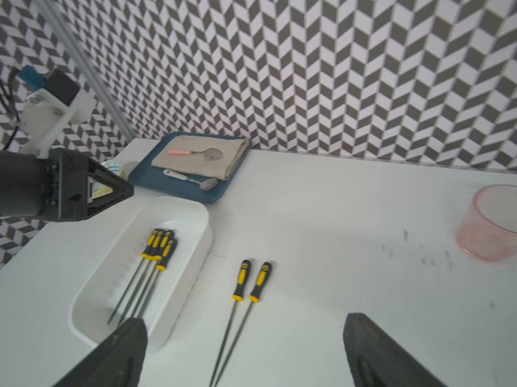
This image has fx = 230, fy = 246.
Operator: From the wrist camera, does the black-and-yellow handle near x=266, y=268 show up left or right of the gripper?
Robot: Right.
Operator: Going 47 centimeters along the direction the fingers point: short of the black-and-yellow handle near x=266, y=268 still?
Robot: No.
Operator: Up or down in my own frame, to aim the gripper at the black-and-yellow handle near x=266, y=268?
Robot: Down.
